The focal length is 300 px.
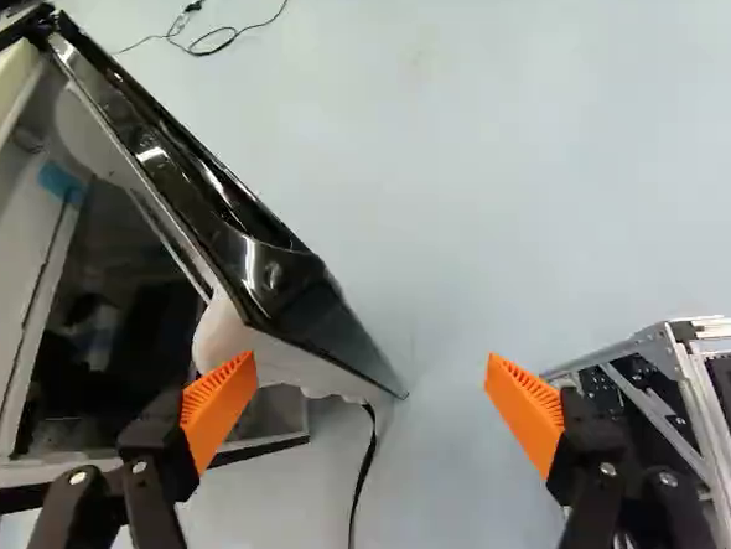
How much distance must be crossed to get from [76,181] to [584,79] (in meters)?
1.654

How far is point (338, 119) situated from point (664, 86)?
1307mm

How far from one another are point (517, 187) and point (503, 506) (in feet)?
3.158

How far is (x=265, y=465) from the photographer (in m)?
0.788

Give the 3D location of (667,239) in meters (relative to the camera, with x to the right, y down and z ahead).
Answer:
(0.917, -0.106, 0.865)

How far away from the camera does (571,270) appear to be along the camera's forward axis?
2.880 feet

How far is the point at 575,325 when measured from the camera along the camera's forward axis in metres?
0.809

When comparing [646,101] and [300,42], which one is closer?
[646,101]

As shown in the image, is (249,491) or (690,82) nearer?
(249,491)

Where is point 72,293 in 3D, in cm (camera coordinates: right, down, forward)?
(-59.3, 3.8, 59.9)

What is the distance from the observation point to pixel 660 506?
0.273 ft

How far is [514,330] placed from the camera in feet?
2.727

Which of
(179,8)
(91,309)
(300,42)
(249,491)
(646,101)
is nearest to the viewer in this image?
(91,309)

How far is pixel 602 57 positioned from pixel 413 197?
41.39 inches

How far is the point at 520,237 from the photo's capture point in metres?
0.957

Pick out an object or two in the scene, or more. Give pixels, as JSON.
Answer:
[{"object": "door", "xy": [222, 331]}]

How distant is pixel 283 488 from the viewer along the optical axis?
0.755 meters

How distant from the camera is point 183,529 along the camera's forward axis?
0.751 metres
